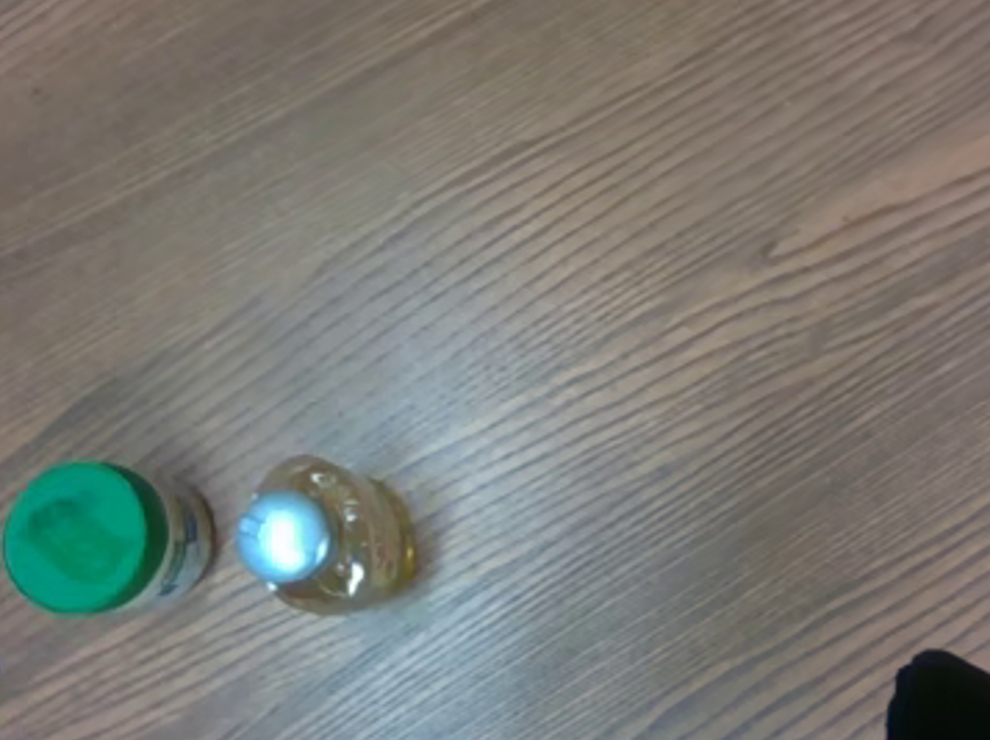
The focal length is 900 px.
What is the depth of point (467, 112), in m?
0.502
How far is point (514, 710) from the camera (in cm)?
43.6
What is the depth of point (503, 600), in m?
0.447
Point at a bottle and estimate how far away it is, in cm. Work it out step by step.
Location: (325, 544)
Edge pixels: (302, 609), (354, 475)
Size in the image = √((354 - 302)² + (609 - 475)²) = 144 px
Actual size ≈ 6.1 cm
Distance from the camera = focal length · actual size / size in the image = 900 · 6.1 / 144 = 38.1 cm
